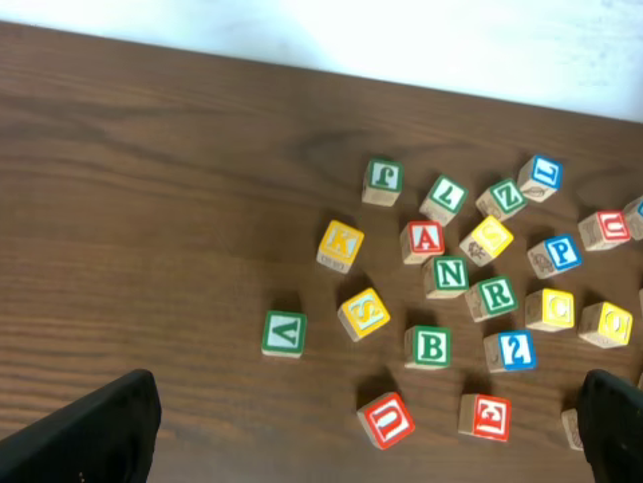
| nearer item, the surface at 584,163 vs the surface at 27,216 | the surface at 27,216 |
| the surface at 146,281 depth (from camera) | 366 mm |
| farther of the surface at 373,341 and the surface at 383,73 | the surface at 383,73 |
| the surface at 426,106 camera depth | 452 mm |
| distance between the surface at 373,341 and the surface at 302,153 | 187 mm |
| camera range to the surface at 302,153 | 419 mm |
